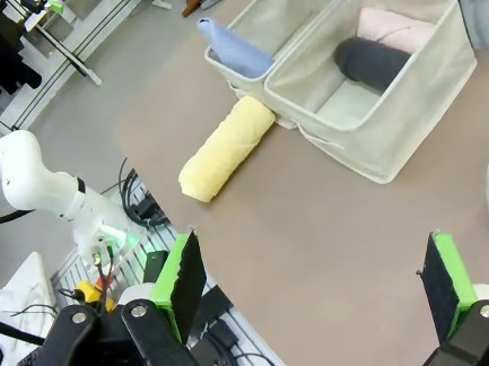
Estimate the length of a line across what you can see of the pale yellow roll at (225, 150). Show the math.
Real size ≈ 7.5 cm
Opposite edges: (209, 137), (240, 162)
Apparent size = sqrt((240 - 209)^2 + (162 - 137)^2) = 40 px
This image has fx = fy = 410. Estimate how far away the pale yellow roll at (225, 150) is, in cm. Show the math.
Distance = focal length * real size / apparent size = 410 * 7.5 / 40 = 76.9 cm
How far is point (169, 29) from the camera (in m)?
3.387
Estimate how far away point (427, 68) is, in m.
0.560
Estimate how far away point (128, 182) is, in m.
1.118
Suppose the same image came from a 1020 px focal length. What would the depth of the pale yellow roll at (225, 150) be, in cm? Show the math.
Distance = focal length * real size / apparent size = 1020 * 7.5 / 40 = 191.2 cm
